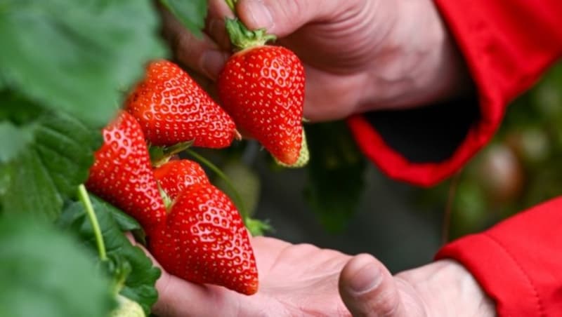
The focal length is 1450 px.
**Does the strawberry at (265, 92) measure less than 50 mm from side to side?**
Yes

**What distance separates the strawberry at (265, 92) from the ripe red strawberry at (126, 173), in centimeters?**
8.5 cm

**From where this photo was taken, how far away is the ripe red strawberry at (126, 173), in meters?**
0.511 m

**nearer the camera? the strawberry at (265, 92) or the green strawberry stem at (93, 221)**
The green strawberry stem

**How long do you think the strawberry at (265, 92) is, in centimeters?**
6.2 cm

